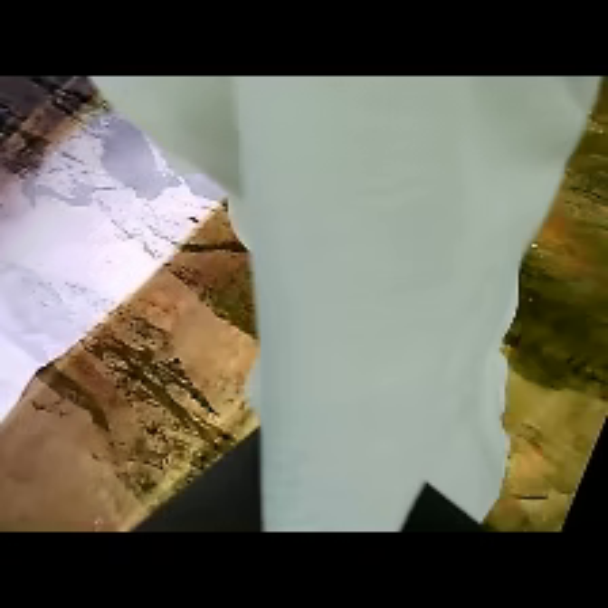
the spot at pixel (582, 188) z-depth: 47.3 cm.
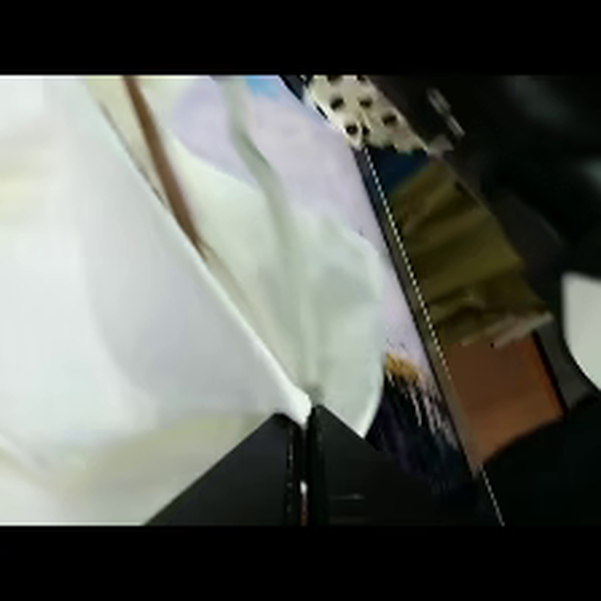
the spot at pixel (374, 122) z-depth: 112.9 cm.
